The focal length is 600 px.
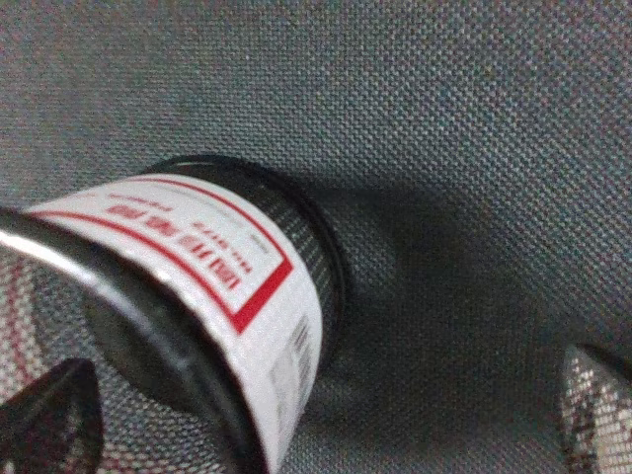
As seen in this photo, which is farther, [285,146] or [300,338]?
[285,146]

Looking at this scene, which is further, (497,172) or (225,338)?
(497,172)

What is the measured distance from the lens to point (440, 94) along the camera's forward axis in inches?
6.33

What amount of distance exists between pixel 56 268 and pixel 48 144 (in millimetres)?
118

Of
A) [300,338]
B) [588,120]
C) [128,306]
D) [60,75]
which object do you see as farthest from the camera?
[60,75]

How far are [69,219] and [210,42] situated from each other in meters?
0.093

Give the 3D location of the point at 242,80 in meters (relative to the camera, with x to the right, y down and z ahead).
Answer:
(-0.021, -0.044, 0.170)

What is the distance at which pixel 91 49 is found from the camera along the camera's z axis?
0.176 metres

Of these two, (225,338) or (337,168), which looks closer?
(225,338)

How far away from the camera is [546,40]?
6.04 inches

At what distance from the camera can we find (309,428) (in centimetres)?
19.0

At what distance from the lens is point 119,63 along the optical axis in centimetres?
17.5

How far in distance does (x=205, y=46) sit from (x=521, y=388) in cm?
13.2

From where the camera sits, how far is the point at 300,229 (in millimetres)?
154

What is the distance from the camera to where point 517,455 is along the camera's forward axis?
0.179 m

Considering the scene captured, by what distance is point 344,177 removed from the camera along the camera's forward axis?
170mm

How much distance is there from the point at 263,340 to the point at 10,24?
0.448 ft

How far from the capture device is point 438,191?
0.546 ft

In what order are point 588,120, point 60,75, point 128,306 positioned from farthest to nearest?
point 60,75, point 588,120, point 128,306

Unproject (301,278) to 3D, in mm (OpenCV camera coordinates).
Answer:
(-4, 9, 135)

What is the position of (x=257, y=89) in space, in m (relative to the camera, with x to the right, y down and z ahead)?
(-0.017, -0.042, 0.170)

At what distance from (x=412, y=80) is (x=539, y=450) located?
0.113 m

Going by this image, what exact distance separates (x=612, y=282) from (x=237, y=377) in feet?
0.386
